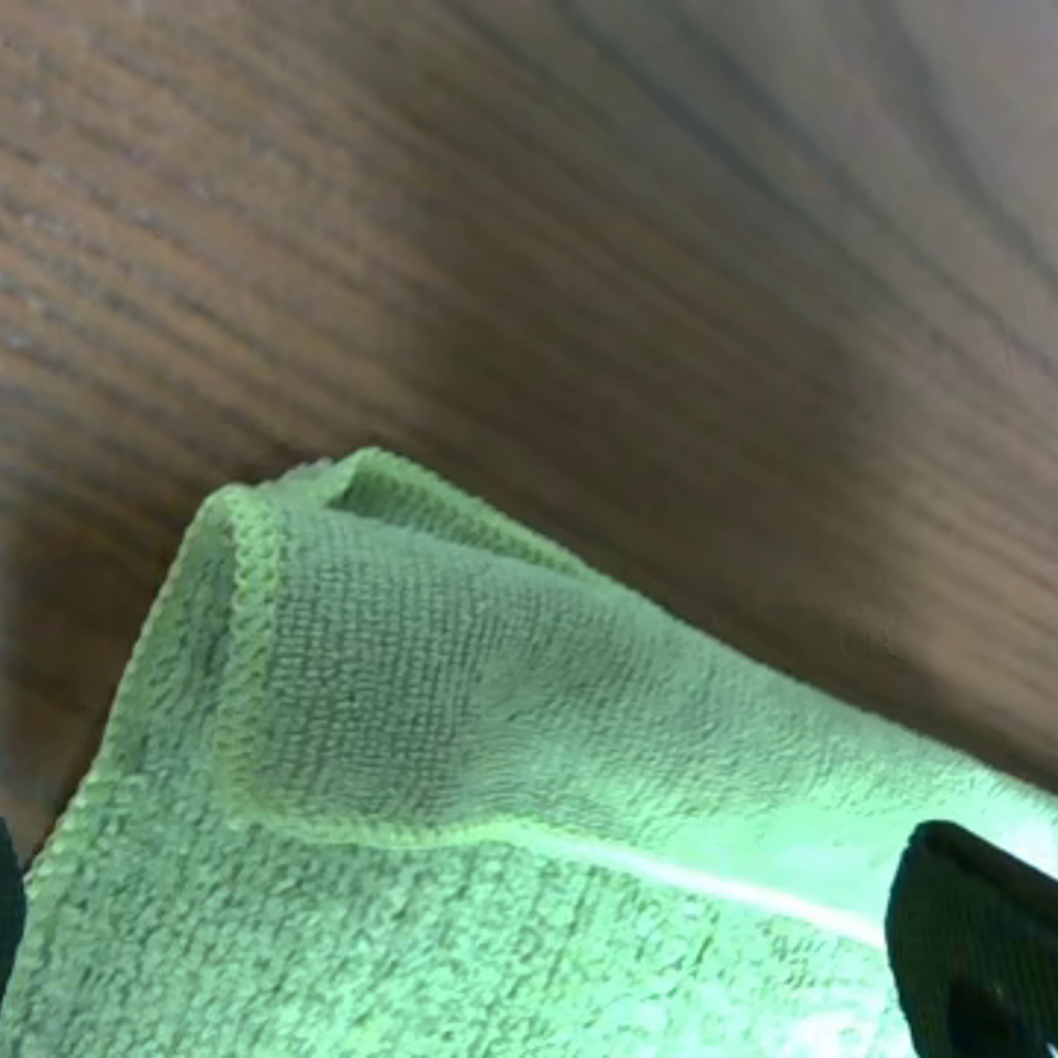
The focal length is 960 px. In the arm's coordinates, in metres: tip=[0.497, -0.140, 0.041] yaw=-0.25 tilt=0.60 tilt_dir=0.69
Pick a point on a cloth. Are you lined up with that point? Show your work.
Cloth: pixel (474, 824)
Going straight down, the gripper lands at: (354, 795)
Gap right in the picture ≈ 0.018 m
Gap up in the picture ≈ -0.007 m
Picture right, in the arm's axes = (cos(yaw), sin(yaw)) = (cos(-0.25), sin(-0.25)) = (0.969, -0.247)
Picture up, in the arm's axes = (-sin(yaw), cos(yaw)) = (0.247, 0.969)
Move = gap right × picture right + gap up × picture up = 0.018 × (0.969, -0.247) + (-0.007) × (0.247, 0.969) = (0.016, -0.011) m
New position = tip + move = (0.497, -0.140) + (0.016, -0.011) = (0.513, -0.151) m
Distance to move = √(0.016² + (-0.011)²) = 0.019 m
Lined up (within 0.02 m)? 0.019 < 0.02, so yes
